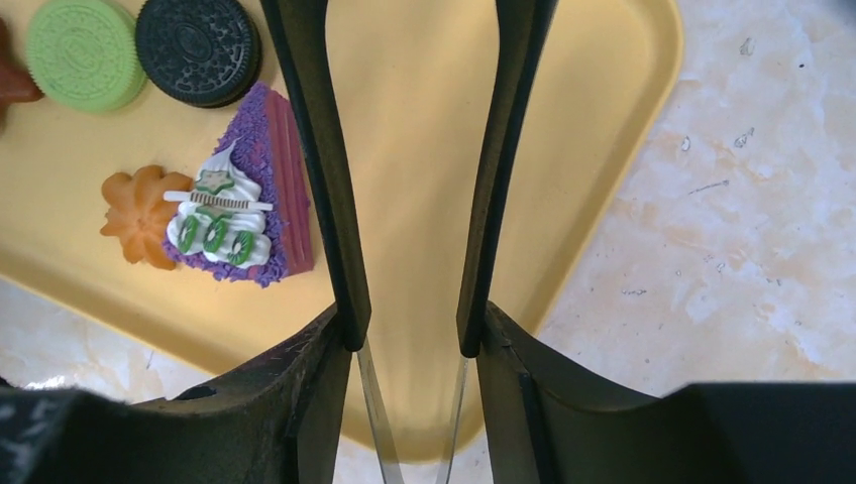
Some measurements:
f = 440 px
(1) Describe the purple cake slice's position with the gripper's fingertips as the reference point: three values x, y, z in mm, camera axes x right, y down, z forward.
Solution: [-55, -63, 6]
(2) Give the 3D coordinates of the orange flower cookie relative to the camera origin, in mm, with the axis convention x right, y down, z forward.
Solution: [-115, -13, 174]
